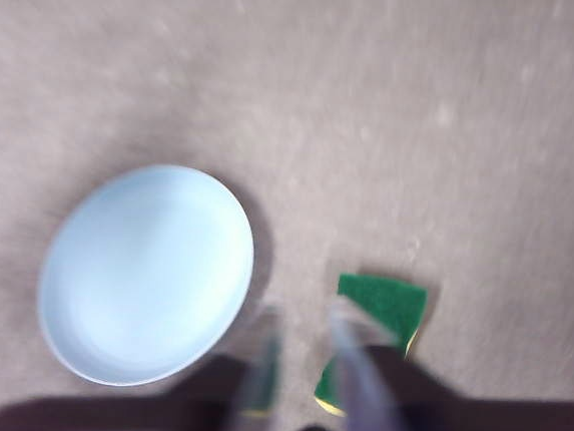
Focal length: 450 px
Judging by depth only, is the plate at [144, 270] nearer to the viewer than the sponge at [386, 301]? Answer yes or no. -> no
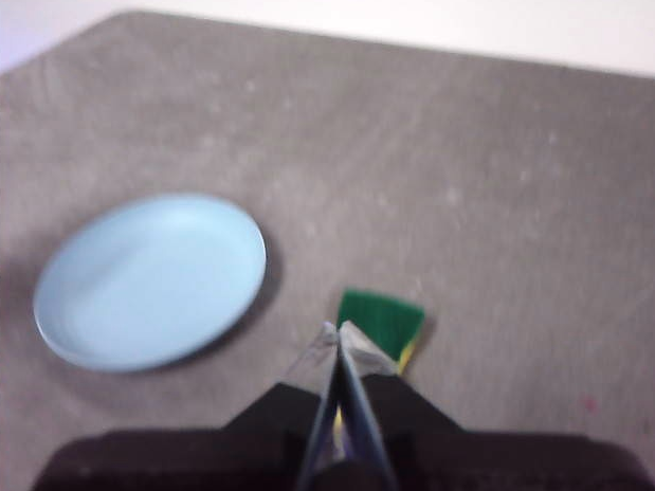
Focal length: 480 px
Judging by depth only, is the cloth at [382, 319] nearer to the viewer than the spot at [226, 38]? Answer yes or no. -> yes
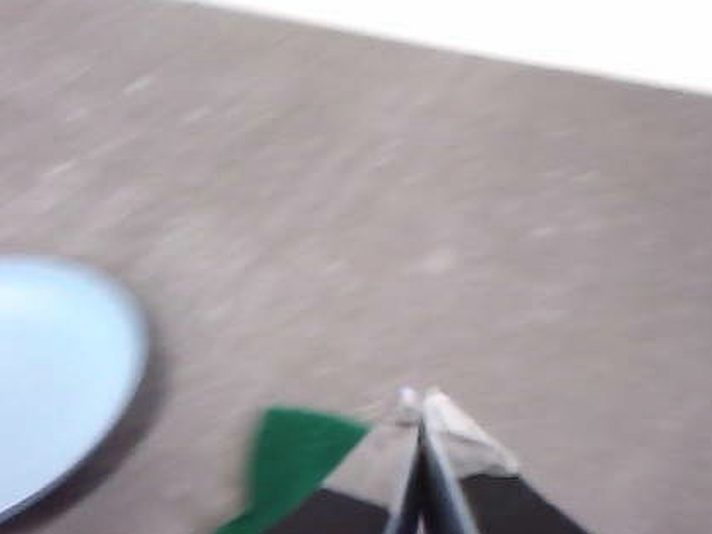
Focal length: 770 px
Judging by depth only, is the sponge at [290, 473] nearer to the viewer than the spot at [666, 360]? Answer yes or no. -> yes
